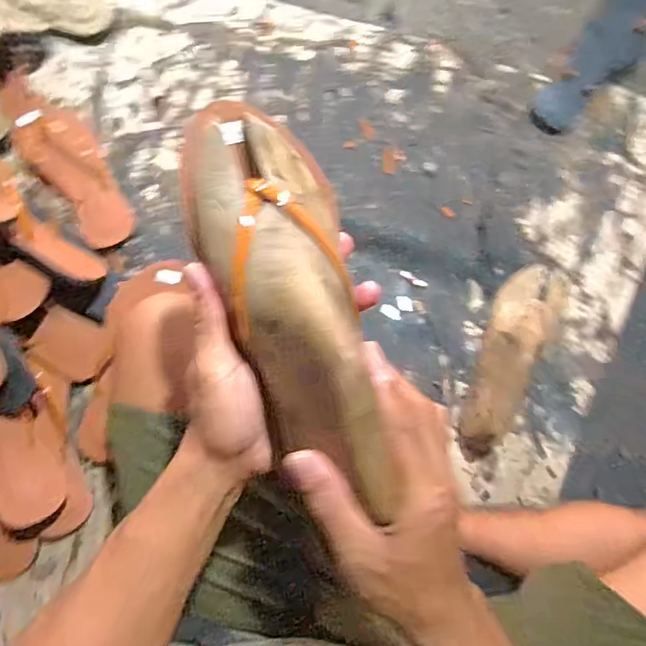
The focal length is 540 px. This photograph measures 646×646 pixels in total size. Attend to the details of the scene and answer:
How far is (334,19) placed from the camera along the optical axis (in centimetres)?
80.2

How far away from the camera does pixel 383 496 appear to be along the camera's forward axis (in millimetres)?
289

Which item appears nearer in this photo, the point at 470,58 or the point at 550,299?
the point at 550,299

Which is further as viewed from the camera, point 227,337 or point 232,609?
point 232,609

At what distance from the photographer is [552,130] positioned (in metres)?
0.747

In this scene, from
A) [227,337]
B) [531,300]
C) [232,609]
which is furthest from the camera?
[531,300]

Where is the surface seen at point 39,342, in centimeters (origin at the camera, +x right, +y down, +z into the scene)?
(-32.6, 2.3, 61.6)

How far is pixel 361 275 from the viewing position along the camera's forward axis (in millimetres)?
694

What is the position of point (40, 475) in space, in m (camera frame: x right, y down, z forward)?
(-0.315, 0.170, 0.596)

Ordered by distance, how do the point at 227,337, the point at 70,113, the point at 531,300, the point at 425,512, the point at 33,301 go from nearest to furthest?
the point at 425,512
the point at 227,337
the point at 33,301
the point at 531,300
the point at 70,113

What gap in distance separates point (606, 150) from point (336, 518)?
694mm

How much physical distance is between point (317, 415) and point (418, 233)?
467 millimetres

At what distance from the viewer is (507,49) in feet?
2.595

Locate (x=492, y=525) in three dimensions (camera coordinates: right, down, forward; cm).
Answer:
(17.6, 21.0, 55.6)

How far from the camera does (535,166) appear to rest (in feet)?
2.428

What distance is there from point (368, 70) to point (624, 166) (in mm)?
382

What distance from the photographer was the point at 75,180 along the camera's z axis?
0.694 metres

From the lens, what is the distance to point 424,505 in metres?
0.289

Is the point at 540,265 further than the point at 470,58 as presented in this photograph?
No

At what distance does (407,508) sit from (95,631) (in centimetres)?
19.8

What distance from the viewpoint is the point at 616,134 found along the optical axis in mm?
756

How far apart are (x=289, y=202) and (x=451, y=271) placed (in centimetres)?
43.2
